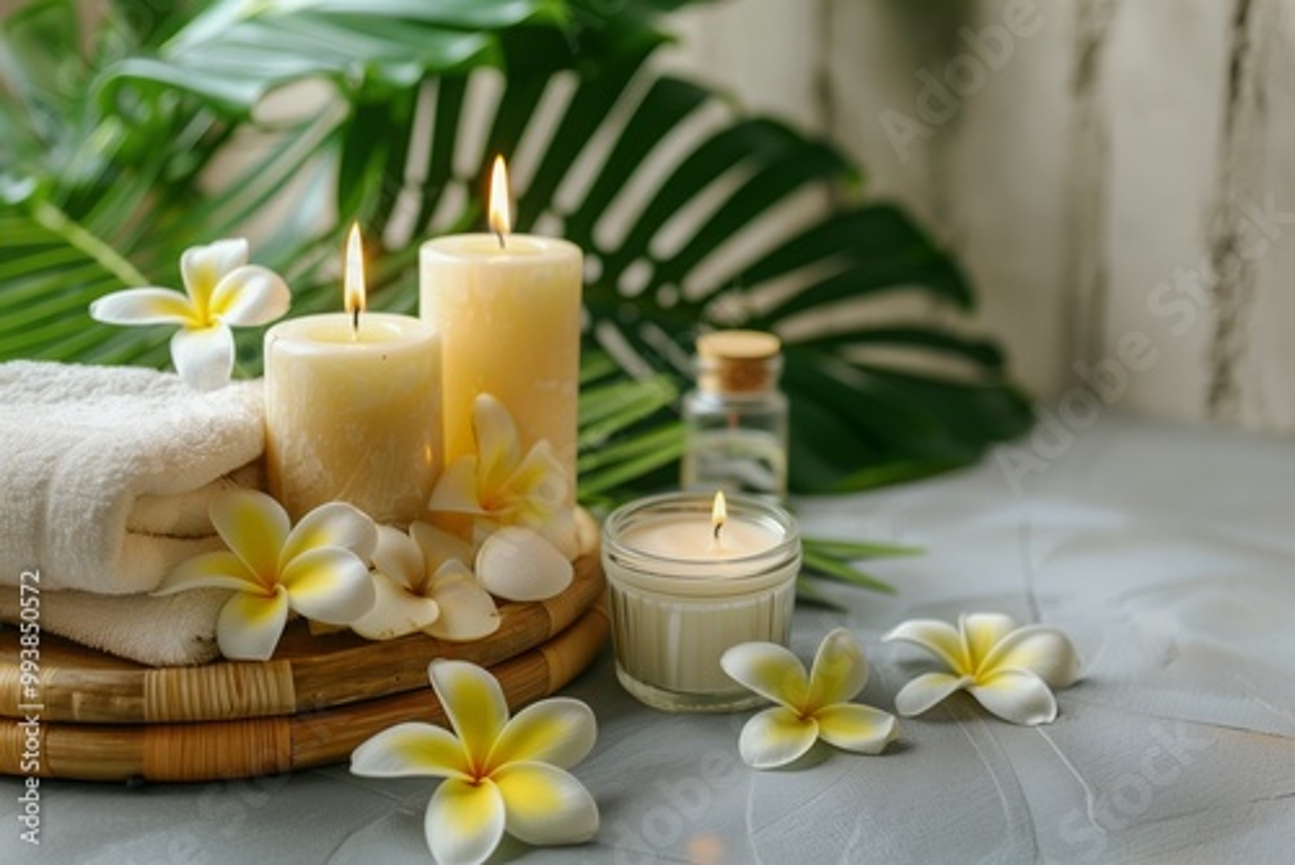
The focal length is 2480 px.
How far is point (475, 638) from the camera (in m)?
0.916
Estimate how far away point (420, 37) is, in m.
1.155
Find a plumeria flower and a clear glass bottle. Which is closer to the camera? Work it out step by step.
Plumeria flower: at (281, 568), depth ≈ 89.3 cm
Clear glass bottle: at (736, 418), depth ≈ 115.4 cm
Compare the depths: 89.3 < 115.4
Answer: plumeria flower
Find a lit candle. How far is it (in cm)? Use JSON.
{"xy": [506, 327], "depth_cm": 95.7}
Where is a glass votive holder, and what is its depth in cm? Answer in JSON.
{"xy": [698, 594], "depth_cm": 93.4}
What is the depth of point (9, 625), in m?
0.914
